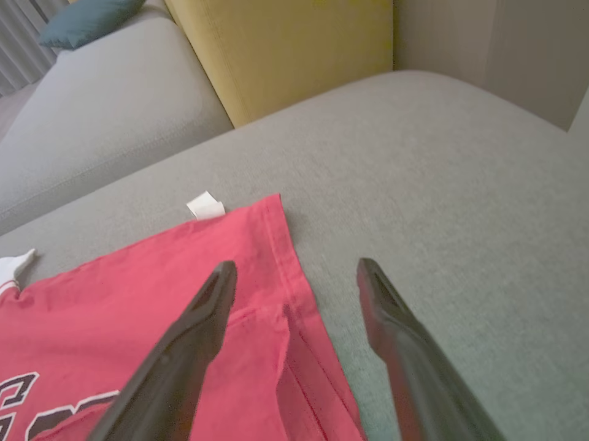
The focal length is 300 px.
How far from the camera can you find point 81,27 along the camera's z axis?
1.271 m

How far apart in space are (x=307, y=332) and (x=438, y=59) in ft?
1.604

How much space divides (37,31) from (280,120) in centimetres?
360.2

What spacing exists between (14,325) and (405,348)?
1.042 feet

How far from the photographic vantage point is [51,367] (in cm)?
20.7

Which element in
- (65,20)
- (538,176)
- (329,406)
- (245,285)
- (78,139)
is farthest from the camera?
(65,20)

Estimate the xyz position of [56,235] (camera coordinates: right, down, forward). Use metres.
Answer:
(-0.272, 0.017, 0.337)

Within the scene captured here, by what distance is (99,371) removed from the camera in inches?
7.76

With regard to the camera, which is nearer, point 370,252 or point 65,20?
point 370,252

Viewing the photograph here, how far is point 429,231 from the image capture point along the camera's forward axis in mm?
228

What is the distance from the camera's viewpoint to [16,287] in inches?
10.65

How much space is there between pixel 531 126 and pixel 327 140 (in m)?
0.198

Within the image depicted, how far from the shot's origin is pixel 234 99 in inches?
20.88

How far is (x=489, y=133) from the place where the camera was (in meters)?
0.295

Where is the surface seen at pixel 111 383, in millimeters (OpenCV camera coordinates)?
(-122, 109, 190)

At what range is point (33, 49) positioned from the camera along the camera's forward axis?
2771 mm

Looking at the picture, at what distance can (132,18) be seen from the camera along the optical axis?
4.689 ft

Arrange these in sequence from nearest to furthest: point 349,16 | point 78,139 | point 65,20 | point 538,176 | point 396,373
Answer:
point 396,373
point 538,176
point 349,16
point 78,139
point 65,20

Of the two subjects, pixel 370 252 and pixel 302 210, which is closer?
pixel 370 252

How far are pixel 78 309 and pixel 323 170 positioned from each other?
0.810 feet

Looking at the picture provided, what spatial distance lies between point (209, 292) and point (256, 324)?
0.335ft

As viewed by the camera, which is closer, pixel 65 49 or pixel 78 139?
pixel 78 139

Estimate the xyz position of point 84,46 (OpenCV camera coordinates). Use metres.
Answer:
(-0.832, -0.692, 1.217)
